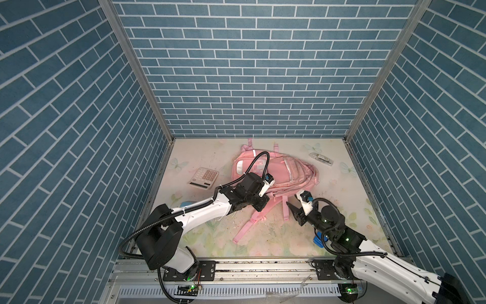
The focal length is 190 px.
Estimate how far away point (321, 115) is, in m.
1.132
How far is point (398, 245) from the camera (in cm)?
86.3
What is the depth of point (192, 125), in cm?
119.6
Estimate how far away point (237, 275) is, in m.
0.745
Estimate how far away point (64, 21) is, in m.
0.559
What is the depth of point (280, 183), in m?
0.859
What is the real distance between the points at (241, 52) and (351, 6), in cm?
47.2
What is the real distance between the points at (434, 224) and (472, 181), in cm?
20.8
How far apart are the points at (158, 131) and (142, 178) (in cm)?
31.7
